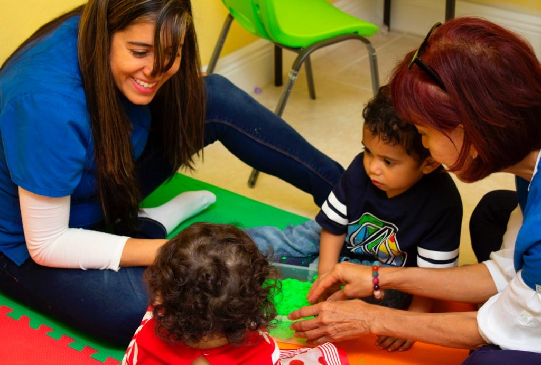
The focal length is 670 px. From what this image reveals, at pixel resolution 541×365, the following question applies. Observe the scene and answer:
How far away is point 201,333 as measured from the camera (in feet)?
3.62

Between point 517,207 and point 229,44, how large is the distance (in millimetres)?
1536

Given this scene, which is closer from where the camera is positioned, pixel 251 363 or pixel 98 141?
pixel 251 363

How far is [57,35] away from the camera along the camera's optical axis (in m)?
1.45

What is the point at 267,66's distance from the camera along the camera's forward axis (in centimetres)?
298

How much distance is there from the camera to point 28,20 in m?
2.02

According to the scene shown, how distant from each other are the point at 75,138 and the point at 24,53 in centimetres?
24

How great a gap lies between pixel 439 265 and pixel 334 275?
0.83 ft

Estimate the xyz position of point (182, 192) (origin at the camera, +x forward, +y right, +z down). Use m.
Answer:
(2.17, -0.29, 0.03)

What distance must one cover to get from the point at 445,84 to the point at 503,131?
0.13 meters

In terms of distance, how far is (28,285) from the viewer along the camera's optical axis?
1.58 m

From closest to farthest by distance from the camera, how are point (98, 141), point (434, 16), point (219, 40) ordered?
point (98, 141) < point (219, 40) < point (434, 16)

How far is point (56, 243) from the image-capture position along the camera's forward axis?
150 cm

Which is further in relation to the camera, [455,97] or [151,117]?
[151,117]

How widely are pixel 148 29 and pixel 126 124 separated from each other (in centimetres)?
25

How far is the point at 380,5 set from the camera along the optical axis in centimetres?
351

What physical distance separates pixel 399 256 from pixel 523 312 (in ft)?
1.68

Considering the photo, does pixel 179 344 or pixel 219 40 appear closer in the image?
pixel 179 344

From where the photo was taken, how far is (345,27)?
89.2 inches

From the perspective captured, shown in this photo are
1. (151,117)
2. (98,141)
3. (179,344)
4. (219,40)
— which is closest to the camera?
(179,344)

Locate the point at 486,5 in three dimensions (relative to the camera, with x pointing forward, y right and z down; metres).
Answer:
(3.18, 1.02, -0.84)

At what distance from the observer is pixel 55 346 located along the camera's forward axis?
5.17 feet

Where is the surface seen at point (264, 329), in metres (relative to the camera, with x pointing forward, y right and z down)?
(1.20, -0.01, 0.26)
